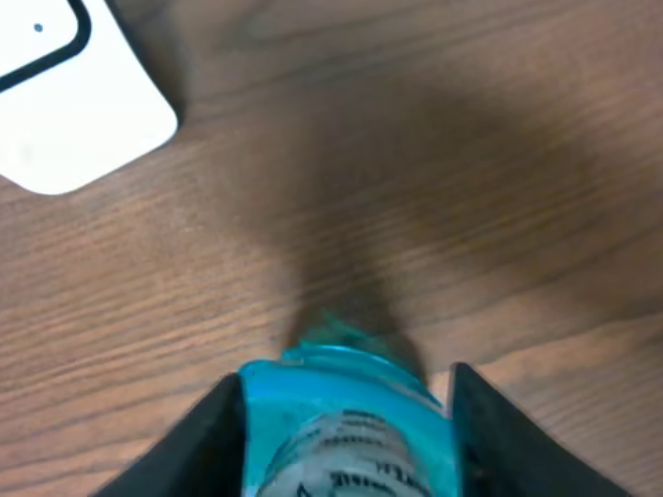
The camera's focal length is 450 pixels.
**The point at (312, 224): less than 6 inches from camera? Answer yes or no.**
no

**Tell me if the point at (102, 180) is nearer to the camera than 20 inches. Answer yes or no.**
yes

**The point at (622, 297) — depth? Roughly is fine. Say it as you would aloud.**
nine inches

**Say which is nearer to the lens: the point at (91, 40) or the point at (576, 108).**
the point at (91, 40)

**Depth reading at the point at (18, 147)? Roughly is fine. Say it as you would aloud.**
nine inches

